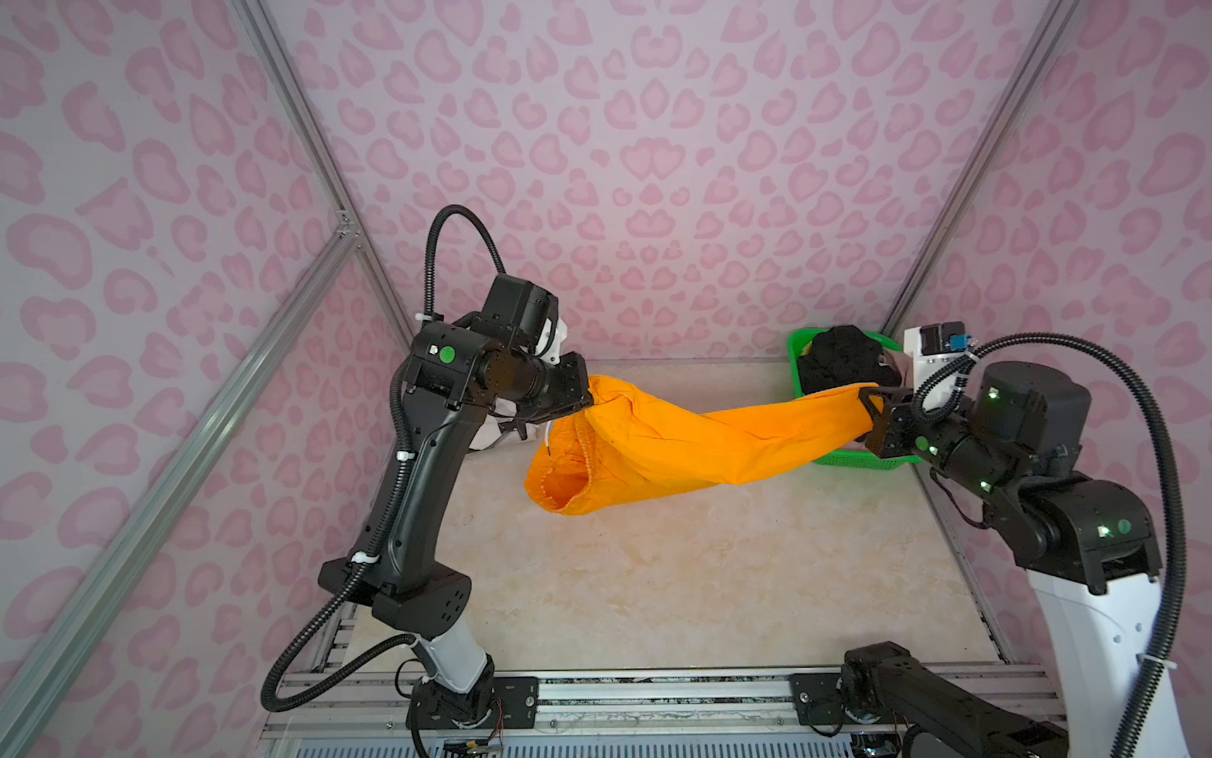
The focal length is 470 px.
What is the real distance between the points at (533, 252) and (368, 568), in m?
0.782
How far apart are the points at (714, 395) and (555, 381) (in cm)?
72.1
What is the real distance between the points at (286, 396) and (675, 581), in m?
0.752
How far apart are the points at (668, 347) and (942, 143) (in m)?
0.680
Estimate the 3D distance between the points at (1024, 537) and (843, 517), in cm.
61.7
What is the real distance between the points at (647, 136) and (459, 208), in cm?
46.9
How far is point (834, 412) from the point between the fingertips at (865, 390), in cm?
6.1
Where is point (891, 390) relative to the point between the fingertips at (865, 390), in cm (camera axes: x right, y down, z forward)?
-0.4, 0.2, -6.3
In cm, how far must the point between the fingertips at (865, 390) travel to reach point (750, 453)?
17.5
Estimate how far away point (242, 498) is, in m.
0.717
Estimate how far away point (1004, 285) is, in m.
0.851
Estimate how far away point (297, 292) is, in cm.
79.6
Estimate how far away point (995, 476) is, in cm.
41.3
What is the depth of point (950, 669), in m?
0.777
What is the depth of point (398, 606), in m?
0.402
